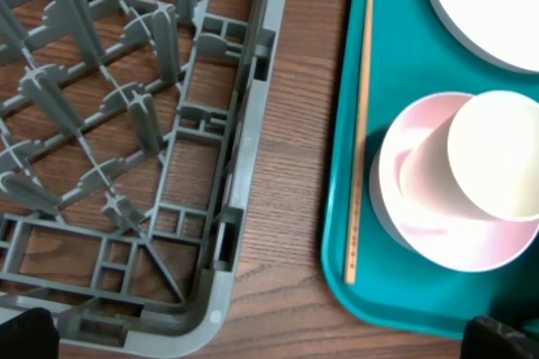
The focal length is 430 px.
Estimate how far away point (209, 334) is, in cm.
18.3
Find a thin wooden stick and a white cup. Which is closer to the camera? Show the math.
Thin wooden stick: pixel (354, 225), depth ≈ 30.5 cm
White cup: pixel (487, 170), depth ≈ 23.4 cm
Comparison: 23.4 < 30.5
Closer: white cup
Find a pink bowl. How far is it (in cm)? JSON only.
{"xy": [473, 246], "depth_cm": 27.9}
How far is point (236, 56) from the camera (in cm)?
30.5
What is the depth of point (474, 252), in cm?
27.7
